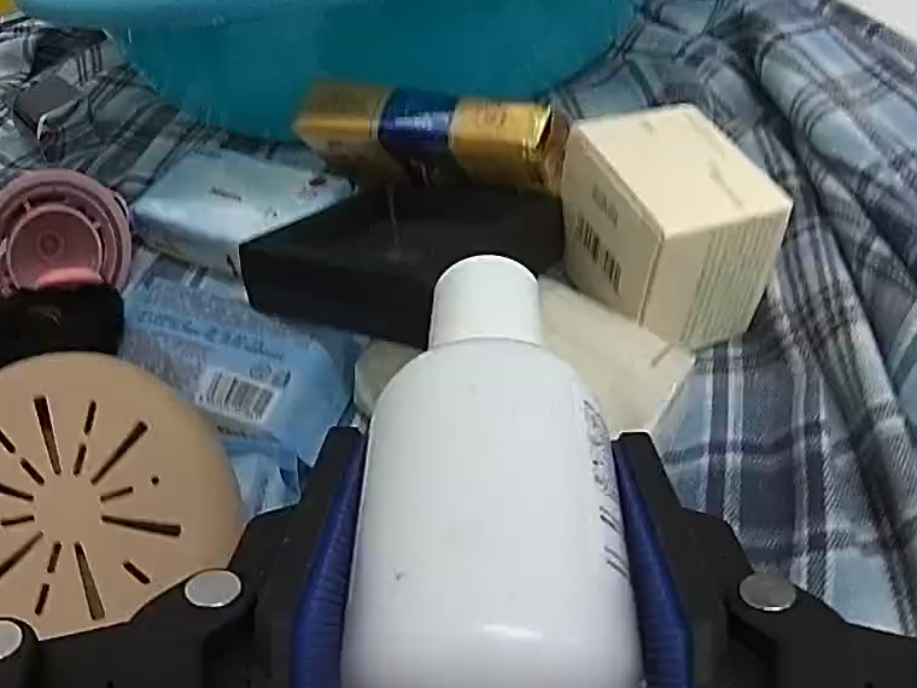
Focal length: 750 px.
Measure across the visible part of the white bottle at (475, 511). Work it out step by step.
Real size ≈ 3.4 cm
Edge pixels: (357, 522), (618, 498)
Apparent size = √((618 - 357)² + (522 - 498)²) = 262 px
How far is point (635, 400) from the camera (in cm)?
17.0
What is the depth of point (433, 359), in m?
0.11
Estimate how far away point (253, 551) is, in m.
0.08
